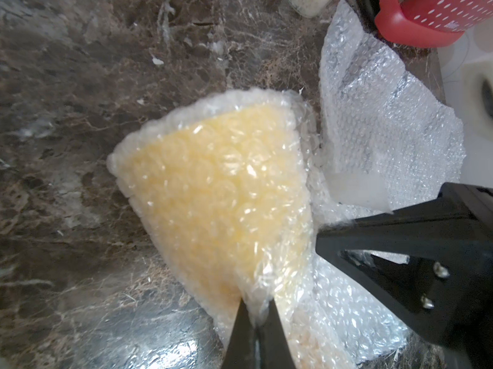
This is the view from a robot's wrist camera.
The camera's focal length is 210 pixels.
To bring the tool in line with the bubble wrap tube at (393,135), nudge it right.
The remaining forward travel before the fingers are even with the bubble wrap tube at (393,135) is 23 cm.
